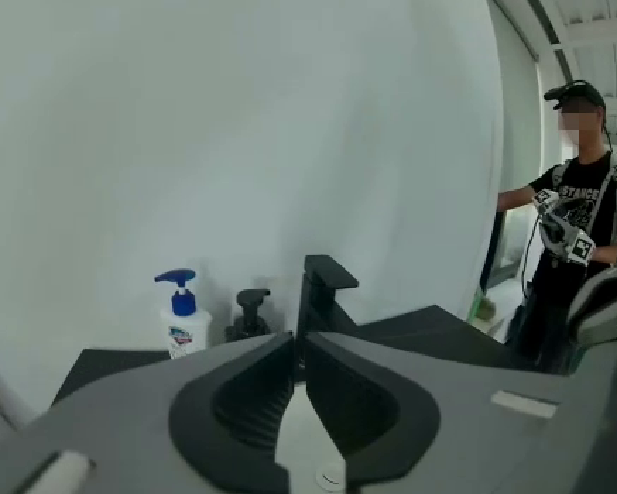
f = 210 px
What's the camera's distance to the dark pump dispenser? Answer in a sentence.
Seen from the camera, the dark pump dispenser lies at a depth of 0.270 meters.

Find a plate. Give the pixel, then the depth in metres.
I'd need a view that shows the plate, and this one doesn't.

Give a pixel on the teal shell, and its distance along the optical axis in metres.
No teal shell in view, so I can't say.

